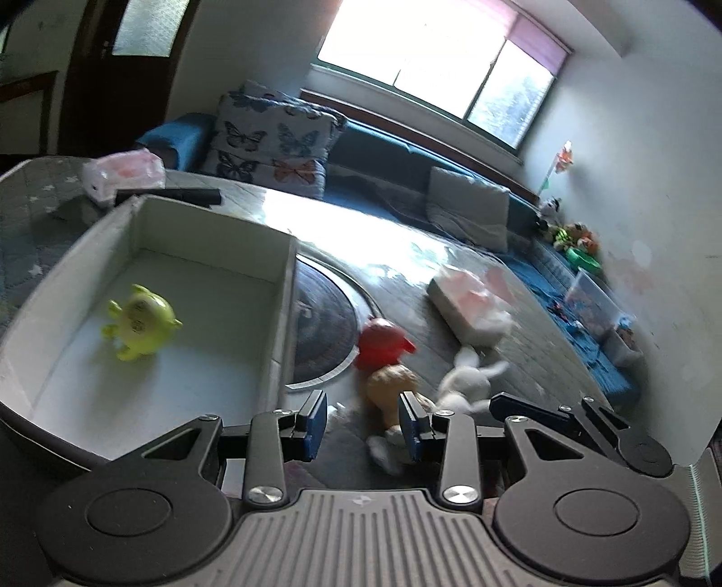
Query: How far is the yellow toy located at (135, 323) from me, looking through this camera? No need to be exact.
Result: 206 mm
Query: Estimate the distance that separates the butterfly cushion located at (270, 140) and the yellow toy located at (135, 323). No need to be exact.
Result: 1474 mm
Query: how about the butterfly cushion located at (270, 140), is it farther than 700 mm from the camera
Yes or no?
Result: yes
